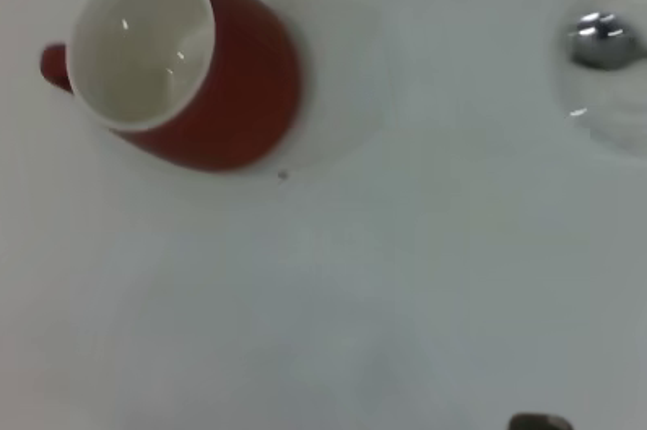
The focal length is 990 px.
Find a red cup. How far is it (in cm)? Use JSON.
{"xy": [178, 60], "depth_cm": 53.0}
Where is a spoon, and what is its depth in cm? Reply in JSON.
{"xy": [603, 43], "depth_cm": 46.4}
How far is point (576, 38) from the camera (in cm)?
47.0
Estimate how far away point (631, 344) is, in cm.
43.9
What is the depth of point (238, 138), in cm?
46.5
